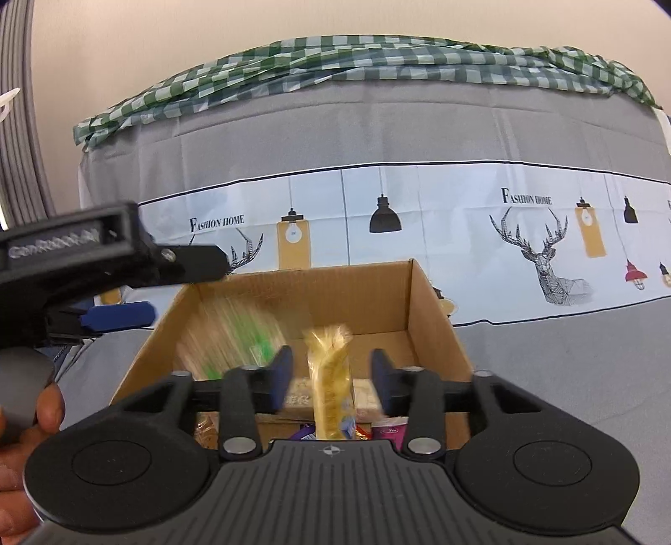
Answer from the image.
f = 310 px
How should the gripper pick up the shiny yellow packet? Close the fingers gently on its sides and lift it straight up, so the wrapper isn't crushed or torn.
What is the depth value of the green checked cloth seen at column 357, row 59, in cm? 48.5
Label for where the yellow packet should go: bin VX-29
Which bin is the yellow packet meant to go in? Bin VX-29
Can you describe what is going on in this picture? A black gripper points towards an open cardboard box with several packaged items in it, including a shiny yellow packet. Behind the box is grey fabric with a white printed band showing deer and hanging lamps, and a green and white checked cloth lies along the top. Part of a hand is visible at the left edge.
So how far away from us is the open cardboard box seen at column 436, row 319 in this picture, in cm? 27.7
Along the viewing direction, how far away is the spot at column 398, row 389, in cm? 8.9
depth of the spot at column 393, row 228
(in cm) 54.8
